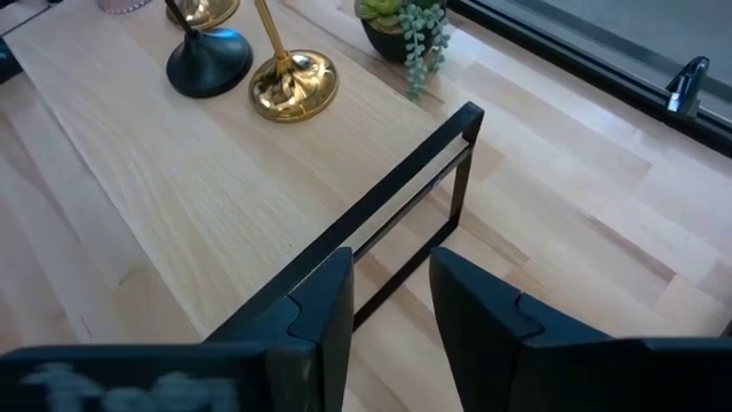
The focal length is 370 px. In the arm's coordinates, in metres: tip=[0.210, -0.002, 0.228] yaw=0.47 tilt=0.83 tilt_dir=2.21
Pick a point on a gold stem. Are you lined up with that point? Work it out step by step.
Gold stem: pixel (268, 22)
Spot straight below the gripper: (426, 344)
Error right in the image ≈ -0.079 m
Error up in the image ≈ 0.170 m
Image right, in the arm's axes = (cos(yaw), sin(yaw)) = (cos(0.47), sin(0.47)) = (0.892, 0.453)
Image up, in the arm's axes = (-sin(yaw), cos(yaw)) = (-0.453, 0.892)
Move = error right × image right + error up × image up = -0.079 × (0.892, 0.453) + 0.170 × (-0.453, 0.892) = (-0.147, 0.116) m
Target = tip + move = (0.210, -0.002) + (-0.147, 0.116) = (0.063, 0.114) m
Length of the move = √((-0.147)² + 0.116²) = 0.187 m
Lined up (within 0.02 m)? 0.187 ≥ 0.02, so no
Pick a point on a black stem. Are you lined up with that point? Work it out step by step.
Black stem: pixel (191, 33)
Spot straight below the gripper: (426, 344)
Error right in the image ≈ -0.152 m
Error up in the image ≈ 0.202 m
Image right, in the arm's axes = (cos(yaw), sin(yaw)) = (cos(0.47), sin(0.47)) = (0.892, 0.453)
Image up, in the arm's axes = (-sin(yaw), cos(yaw)) = (-0.453, 0.892)
Move = error right × image right + error up × image up = -0.152 × (0.892, 0.453) + 0.202 × (-0.453, 0.892) = (-0.227, 0.111) m
Target = tip + move = (0.210, -0.002) + (-0.227, 0.111) = (-0.017, 0.109) m
Length of the move = √((-0.227)² + 0.111²) = 0.253 m
Lined up (within 0.02 m)? 0.253 ≥ 0.02, so no
